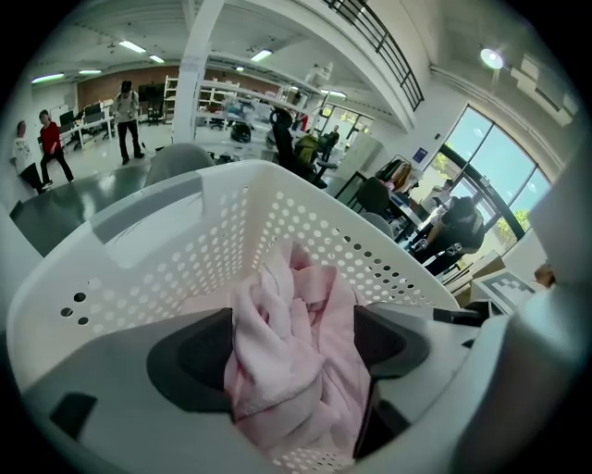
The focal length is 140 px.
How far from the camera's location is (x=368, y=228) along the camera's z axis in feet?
0.467

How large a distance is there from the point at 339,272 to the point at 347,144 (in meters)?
6.372

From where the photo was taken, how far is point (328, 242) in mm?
169

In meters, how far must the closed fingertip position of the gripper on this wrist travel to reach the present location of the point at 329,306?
0.072

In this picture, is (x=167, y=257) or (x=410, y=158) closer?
(x=167, y=257)

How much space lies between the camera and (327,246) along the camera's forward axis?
0.173m

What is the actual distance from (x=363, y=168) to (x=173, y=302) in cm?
584.6

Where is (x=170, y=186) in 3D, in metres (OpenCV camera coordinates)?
(-0.091, -0.038, 0.079)

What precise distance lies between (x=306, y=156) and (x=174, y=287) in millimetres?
2157

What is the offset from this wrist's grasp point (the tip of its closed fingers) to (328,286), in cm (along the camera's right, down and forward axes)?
(3.6, 1.0, 6.5)

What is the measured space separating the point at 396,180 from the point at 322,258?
4.738m

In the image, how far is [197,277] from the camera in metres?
0.151

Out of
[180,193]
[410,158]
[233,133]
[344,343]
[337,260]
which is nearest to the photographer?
[180,193]

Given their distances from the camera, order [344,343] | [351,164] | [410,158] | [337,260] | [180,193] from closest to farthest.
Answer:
[180,193]
[344,343]
[337,260]
[410,158]
[351,164]

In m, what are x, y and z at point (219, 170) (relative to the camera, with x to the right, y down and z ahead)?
(-0.068, -0.061, 0.111)

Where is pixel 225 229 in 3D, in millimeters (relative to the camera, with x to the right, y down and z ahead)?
(-83, -11, 156)

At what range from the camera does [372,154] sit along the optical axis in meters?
4.062

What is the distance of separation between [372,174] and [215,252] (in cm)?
577.8

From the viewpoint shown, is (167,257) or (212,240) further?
(212,240)

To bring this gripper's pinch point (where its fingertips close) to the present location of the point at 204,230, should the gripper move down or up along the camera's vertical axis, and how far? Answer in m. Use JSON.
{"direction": "up", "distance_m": 0.062}

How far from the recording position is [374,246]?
5.86 inches

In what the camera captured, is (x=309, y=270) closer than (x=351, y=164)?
Yes

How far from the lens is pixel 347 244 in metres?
0.162

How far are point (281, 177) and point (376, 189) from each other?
1964 mm

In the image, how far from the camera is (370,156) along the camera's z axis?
412.9 cm

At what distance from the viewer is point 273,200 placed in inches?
6.68

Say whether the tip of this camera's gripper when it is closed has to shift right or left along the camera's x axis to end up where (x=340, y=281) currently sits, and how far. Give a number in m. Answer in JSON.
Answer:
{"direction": "right", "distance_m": 0.052}
